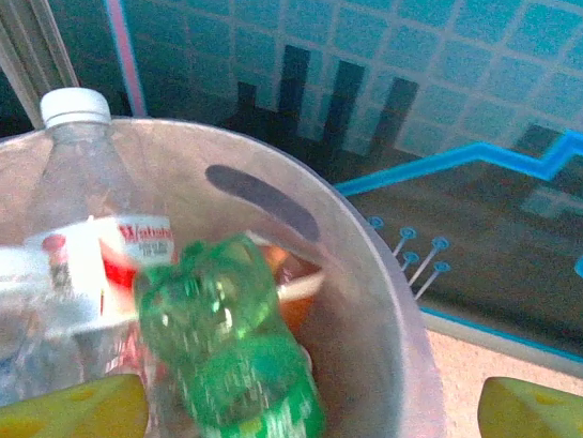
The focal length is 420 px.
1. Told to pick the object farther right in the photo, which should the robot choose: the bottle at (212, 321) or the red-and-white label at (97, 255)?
the bottle
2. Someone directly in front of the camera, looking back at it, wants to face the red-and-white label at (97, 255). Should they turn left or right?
right
